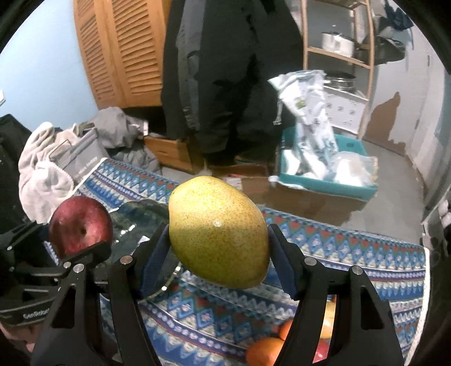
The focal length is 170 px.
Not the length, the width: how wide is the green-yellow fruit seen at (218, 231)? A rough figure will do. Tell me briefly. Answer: I'd estimate 6cm.
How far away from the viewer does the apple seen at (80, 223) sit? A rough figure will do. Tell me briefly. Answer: 11cm from the camera.
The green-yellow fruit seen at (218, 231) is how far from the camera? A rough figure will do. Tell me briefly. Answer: I'd estimate 9cm.
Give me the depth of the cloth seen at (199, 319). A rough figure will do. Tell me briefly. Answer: Maybe 22cm.
